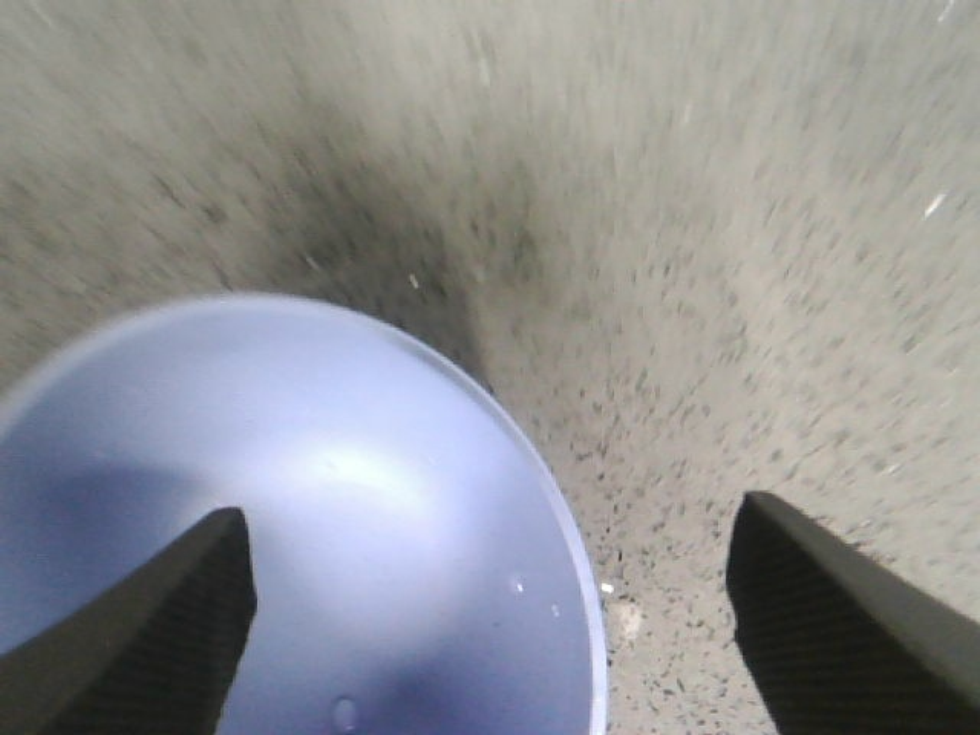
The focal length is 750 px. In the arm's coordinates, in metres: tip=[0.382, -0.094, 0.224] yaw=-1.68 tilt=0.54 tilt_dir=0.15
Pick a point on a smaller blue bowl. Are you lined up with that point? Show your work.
Smaller blue bowl: at (274, 506)
Going straight down, the gripper lands at: (534, 528)
Offset right in the image ≈ -0.080 m
Offset up in the image ≈ 0.004 m
Image right, in the arm's axes = (cos(yaw), sin(yaw)) = (cos(-1.68), sin(-1.68)) = (-0.109, -0.994)
Image up, in the arm's axes = (-sin(yaw), cos(yaw)) = (0.994, -0.109)
Move = offset right × image right + offset up × image up = -0.080 × (-0.109, -0.994) + 0.004 × (0.994, -0.109) = (0.013, 0.079) m
Goal = tip + move = (0.382, -0.094) + (0.013, 0.079) = (0.395, -0.015) m
Distance to move = √(0.013² + 0.079²) = 0.080 m
Lined up (within 0.02 m)? 0.080 ≥ 0.02, so no
